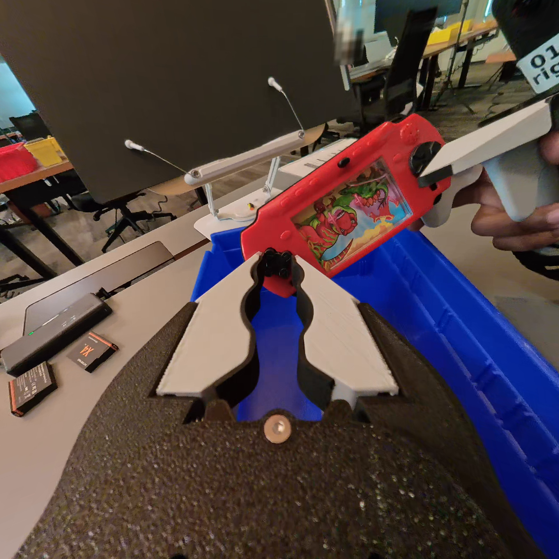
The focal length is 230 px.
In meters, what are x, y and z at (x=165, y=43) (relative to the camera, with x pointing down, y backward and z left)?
(-0.314, -0.313, 0.152)

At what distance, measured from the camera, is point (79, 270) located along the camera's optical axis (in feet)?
1.594

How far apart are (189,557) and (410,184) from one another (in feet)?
0.591

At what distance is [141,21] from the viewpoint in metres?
0.299

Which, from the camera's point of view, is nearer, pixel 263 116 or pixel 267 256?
pixel 267 256

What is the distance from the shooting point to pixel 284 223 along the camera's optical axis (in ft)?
0.493

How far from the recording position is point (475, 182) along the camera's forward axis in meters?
0.192

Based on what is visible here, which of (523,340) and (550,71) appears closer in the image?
(523,340)

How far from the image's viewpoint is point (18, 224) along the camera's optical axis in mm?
2842

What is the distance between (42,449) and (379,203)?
386 mm

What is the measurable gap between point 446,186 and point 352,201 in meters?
0.060

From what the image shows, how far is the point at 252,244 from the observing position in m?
0.152

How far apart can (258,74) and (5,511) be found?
58.0cm

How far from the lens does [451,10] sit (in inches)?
125.46

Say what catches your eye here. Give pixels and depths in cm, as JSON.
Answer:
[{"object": "blue bin", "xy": [453, 348], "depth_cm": 18.2}, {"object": "red handheld toy game", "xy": [341, 199], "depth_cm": 14.9}, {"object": "dark power pack", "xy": [57, 335], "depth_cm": 32.4}, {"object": "stand", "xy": [250, 156], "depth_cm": 36.6}]

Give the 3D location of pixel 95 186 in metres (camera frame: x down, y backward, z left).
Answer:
(-0.125, -0.316, 0.247)

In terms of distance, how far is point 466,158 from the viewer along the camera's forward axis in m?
0.119

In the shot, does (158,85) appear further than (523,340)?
Yes
